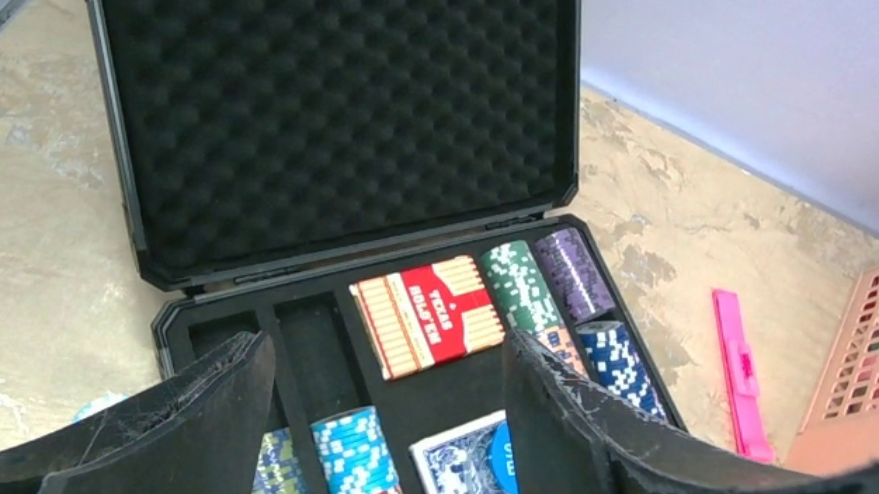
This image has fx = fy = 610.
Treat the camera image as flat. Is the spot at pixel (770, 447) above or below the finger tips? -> Below
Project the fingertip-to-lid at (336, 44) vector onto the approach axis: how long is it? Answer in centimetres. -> 27.6 cm
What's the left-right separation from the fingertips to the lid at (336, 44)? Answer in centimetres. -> Left by 4.5 cm
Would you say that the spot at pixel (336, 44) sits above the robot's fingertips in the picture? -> Yes
